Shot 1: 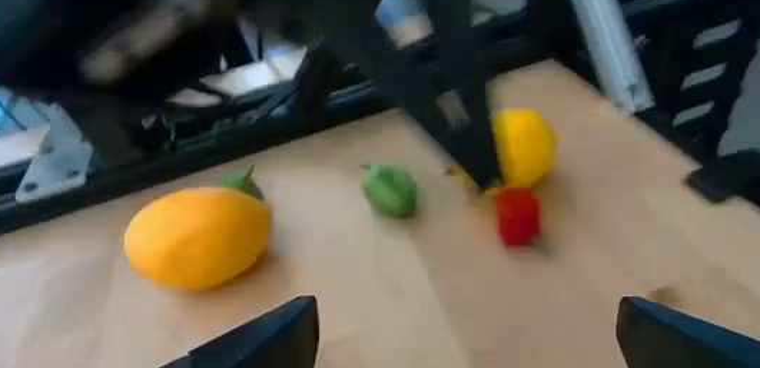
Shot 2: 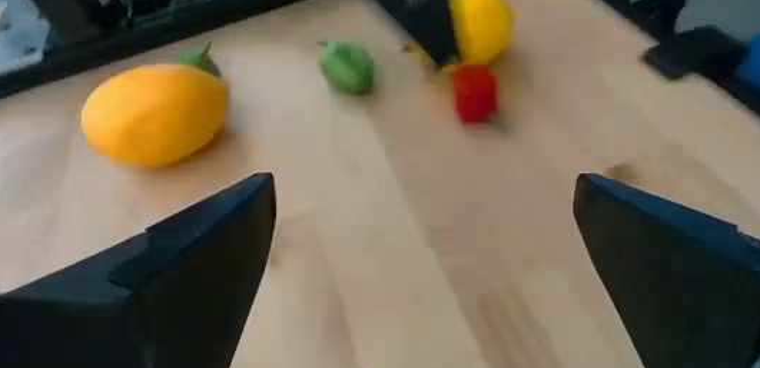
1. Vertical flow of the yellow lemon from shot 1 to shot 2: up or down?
up
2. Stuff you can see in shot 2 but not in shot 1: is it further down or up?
down
